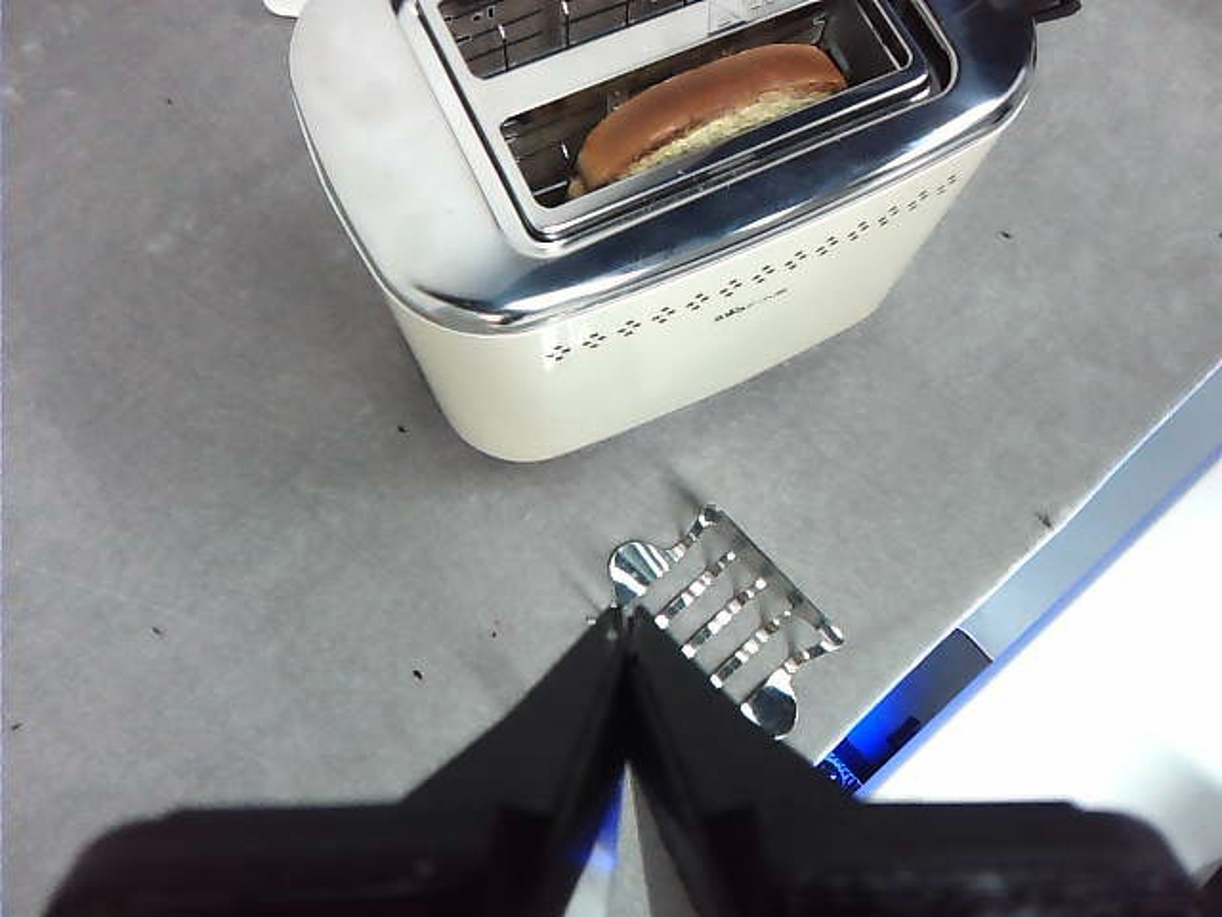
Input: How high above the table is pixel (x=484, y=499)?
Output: ~0.000 m
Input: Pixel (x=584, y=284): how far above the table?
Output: ~0.177 m
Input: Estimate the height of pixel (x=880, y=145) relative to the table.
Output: ~0.180 m
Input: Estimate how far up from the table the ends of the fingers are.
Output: ~0.300 m
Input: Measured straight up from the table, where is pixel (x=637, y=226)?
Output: ~0.180 m
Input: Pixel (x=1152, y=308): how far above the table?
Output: ~0.000 m
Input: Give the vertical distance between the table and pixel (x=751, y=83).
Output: ~0.178 m
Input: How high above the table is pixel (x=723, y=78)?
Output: ~0.178 m
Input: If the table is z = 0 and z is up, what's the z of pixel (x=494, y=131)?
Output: ~0.181 m
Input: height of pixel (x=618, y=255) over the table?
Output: ~0.179 m
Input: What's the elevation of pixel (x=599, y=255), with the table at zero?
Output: ~0.179 m
